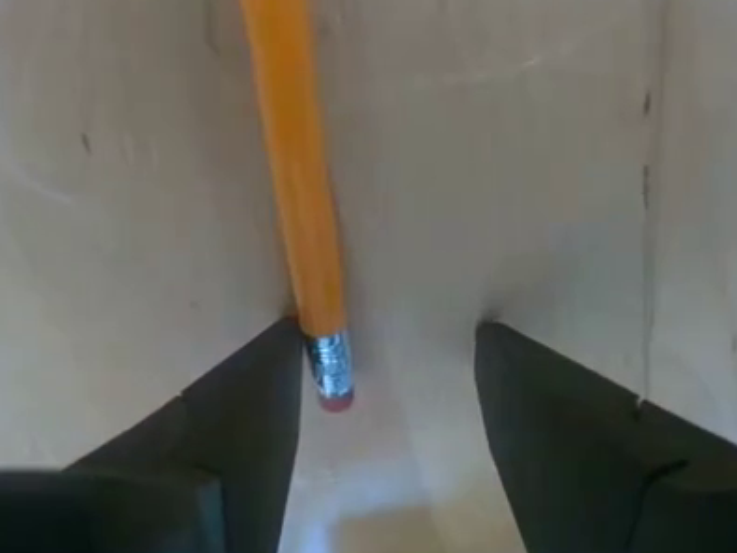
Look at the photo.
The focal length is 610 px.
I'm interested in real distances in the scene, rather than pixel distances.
Compute the norm of the vector from point (249,428) to point (583,92). A rough figure will do. Reply in plain English.
Answer:
I'd say 2 inches.
which one closer to camera, point (258,152) or point (319,352)? Reply in plain English.
Answer:
It looks like point (258,152) is nearer.
How far away does the orange pencil at (288,131) sit from the point where this was shot? A rough figure will do. Reply in plain English.
Answer:
It's about 3 inches away.
Guess how far point (252,423) is from the lens. A rough figure will do. Reply in plain English.
Answer:
Somewhere near 3 inches.
